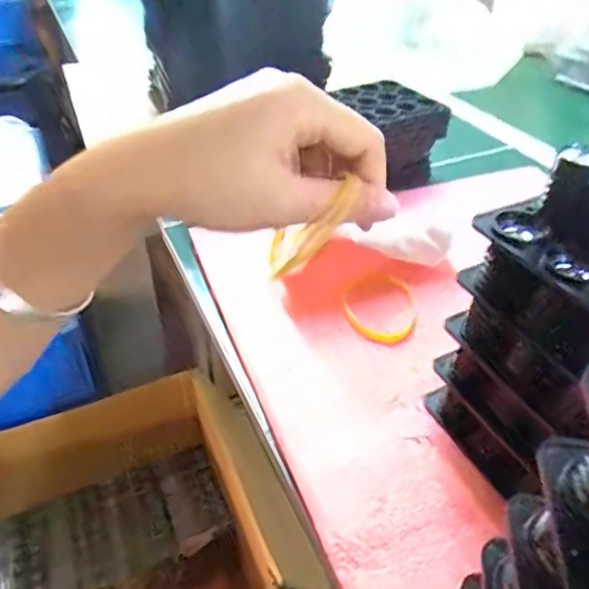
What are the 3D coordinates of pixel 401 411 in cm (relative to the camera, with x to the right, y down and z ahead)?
(6.9, 7.5, 33.5)

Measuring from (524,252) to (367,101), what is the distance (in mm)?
361

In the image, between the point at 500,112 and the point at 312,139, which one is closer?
the point at 312,139

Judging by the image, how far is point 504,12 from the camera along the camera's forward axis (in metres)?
0.976

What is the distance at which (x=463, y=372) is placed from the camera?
0.303 m

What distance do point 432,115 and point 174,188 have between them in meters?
0.374

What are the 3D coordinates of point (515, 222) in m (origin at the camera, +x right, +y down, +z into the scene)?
(0.106, -0.035, 0.251)

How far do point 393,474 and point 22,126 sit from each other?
4.125 feet

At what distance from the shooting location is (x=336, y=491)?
11.49 inches

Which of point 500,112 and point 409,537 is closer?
point 409,537

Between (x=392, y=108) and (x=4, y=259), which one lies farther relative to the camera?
(x=392, y=108)

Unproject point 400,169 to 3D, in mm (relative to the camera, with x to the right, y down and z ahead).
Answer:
(115, -135, 566)

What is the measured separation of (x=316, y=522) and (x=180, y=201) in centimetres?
18.1

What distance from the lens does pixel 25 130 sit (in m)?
1.224

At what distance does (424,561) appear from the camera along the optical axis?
26.4 centimetres

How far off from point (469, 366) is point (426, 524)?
8.9 cm

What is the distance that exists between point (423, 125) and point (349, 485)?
1.262ft

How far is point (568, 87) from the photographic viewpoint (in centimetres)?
81.1

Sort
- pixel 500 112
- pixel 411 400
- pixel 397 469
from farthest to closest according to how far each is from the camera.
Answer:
pixel 500 112
pixel 411 400
pixel 397 469

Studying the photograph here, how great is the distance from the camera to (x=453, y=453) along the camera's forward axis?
318mm

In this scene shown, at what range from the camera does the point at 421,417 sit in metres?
0.330

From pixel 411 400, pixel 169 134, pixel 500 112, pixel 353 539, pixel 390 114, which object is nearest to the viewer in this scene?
pixel 169 134

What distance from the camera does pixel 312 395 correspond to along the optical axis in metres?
0.333
